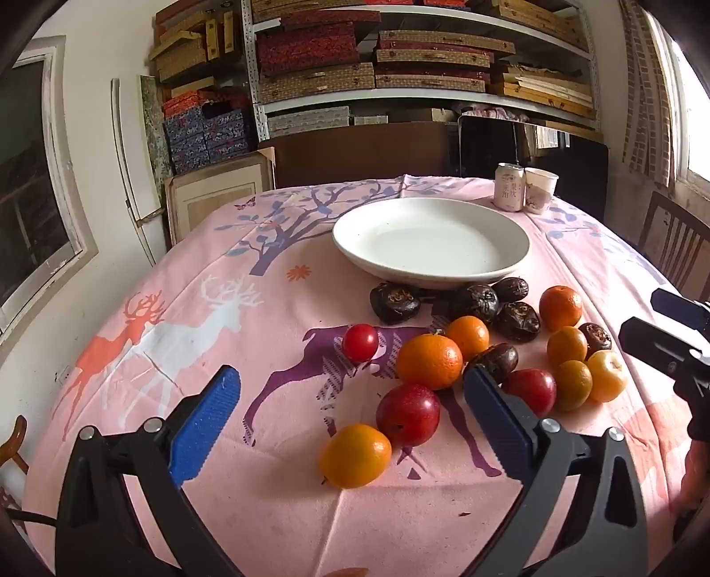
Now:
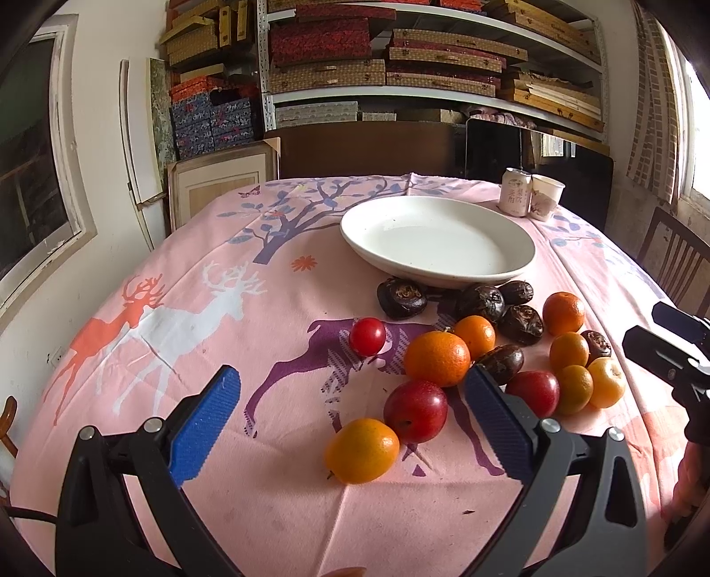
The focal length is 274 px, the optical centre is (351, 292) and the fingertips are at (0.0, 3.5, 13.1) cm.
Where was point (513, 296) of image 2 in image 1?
[508, 293]
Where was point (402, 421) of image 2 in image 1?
[394, 426]
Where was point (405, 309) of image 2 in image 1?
[398, 313]
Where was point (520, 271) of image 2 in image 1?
[514, 267]
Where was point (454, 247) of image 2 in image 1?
[447, 248]
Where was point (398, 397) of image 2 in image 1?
[389, 401]
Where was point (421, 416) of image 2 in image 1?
[412, 420]
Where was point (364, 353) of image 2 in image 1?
[357, 359]
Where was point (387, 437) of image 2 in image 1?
[378, 441]
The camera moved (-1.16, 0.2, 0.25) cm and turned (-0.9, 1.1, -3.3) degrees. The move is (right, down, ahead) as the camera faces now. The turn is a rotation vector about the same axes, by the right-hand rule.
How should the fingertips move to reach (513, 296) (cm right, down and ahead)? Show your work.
Same point in image 1: (508, 293)
Lens distortion: too large to triangulate
Estimated depth ≈ 22.6 cm
Right of the camera ≈ 15.3 cm
Down from the camera ≈ 0.4 cm
From the fingertips = (right, down, depth) − fingertips = (15.3, 0.4, 22.6) − (0.0, 3.5, 13.1) = (15.3, -3.1, 9.5) cm
Between the fingers? no
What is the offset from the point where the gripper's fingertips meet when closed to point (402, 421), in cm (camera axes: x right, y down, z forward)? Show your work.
Same point in image 1: (394, 426)
Lens distortion: too large to triangulate
Estimated depth ≈ 14.0 cm
Right of the camera ≈ 2.9 cm
Down from the camera ≈ 7.3 cm
From the fingertips = (right, down, depth) − fingertips = (2.9, 7.3, 14.0) − (0.0, 3.5, 13.1) = (2.9, 3.8, 0.9) cm
Between the fingers? no
